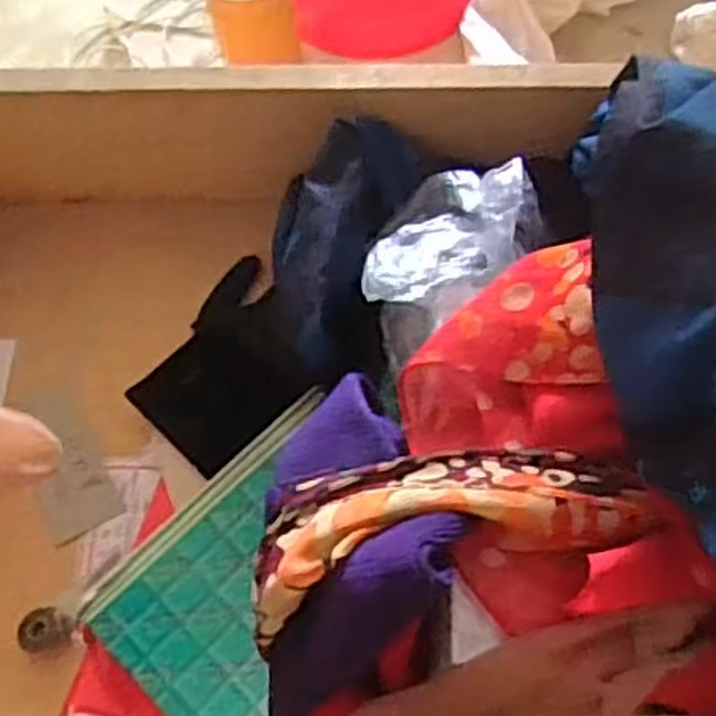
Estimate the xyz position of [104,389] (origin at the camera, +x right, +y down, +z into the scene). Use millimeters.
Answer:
(-130, 16, 500)

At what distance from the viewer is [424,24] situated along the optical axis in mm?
618

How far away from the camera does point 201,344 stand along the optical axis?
49.9 centimetres

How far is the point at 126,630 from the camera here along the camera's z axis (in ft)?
1.356

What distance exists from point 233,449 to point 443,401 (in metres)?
0.120

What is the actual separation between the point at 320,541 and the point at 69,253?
28.6cm

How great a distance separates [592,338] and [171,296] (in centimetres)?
26.1

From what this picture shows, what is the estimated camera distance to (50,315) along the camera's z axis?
0.525 meters

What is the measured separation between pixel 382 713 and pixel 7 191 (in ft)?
1.195

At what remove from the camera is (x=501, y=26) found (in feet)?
1.971

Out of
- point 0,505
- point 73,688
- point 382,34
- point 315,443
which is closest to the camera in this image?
point 315,443

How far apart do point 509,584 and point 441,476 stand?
0.047m

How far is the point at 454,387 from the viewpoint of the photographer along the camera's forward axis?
38.7 centimetres

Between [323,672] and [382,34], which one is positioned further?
[382,34]

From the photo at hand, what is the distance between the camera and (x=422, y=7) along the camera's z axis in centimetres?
61.1

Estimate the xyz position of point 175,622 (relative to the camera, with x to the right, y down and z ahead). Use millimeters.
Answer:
(-77, 112, 413)

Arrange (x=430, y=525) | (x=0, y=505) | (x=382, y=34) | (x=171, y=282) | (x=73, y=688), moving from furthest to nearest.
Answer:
1. (x=382, y=34)
2. (x=171, y=282)
3. (x=0, y=505)
4. (x=73, y=688)
5. (x=430, y=525)

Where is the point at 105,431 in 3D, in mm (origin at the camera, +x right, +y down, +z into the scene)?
(-127, 37, 490)

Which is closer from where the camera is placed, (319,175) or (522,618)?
(522,618)

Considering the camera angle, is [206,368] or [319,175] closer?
[319,175]

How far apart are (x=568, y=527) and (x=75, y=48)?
475 mm

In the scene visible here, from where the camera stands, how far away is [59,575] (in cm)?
46.1

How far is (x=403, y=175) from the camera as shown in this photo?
18.46 inches
